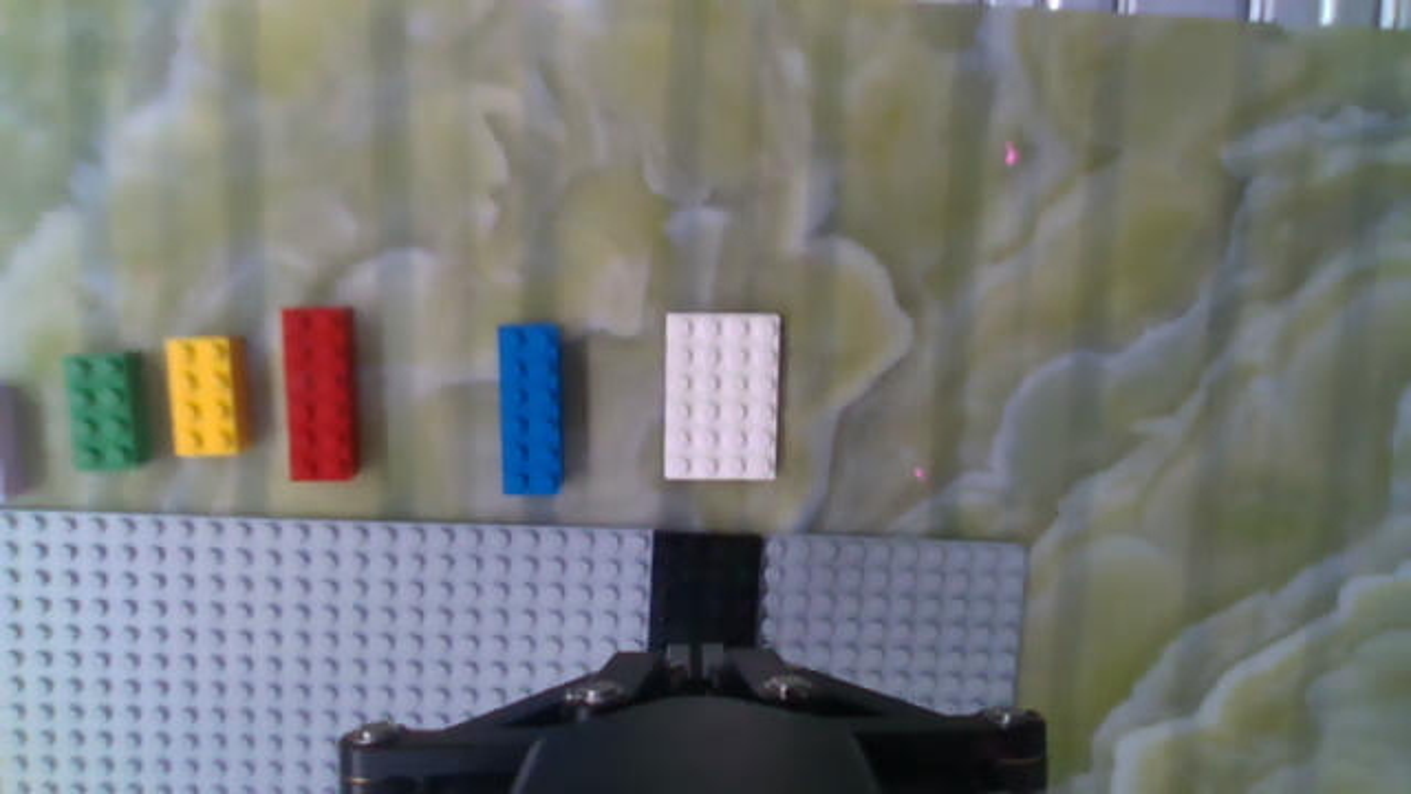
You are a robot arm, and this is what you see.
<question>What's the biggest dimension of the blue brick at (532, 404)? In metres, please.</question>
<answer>Probably 0.04 m.</answer>
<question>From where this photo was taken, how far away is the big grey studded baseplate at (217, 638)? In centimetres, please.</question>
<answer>Its depth is about 26 cm.</answer>
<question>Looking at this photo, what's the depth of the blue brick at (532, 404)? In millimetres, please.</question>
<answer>The blue brick at (532, 404) sits about 253 mm away.</answer>
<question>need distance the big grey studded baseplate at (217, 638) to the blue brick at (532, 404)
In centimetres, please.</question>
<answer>I get 11 cm.</answer>
